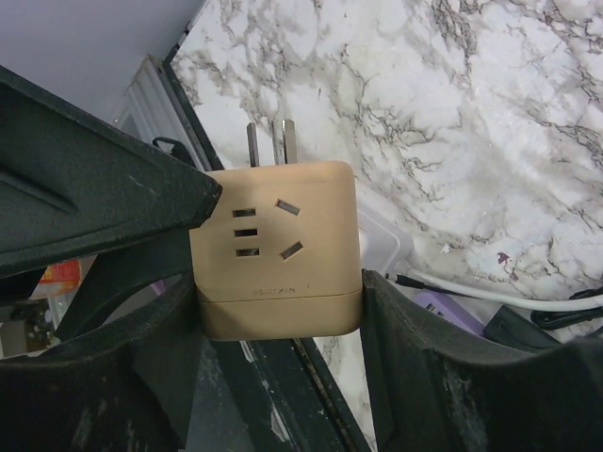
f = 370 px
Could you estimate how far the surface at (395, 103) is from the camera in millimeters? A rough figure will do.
About 360 mm.

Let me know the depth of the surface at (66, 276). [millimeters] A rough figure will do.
About 713 mm.

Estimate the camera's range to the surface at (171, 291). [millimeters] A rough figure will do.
About 117 mm.

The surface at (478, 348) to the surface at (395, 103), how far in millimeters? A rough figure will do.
About 327 mm.

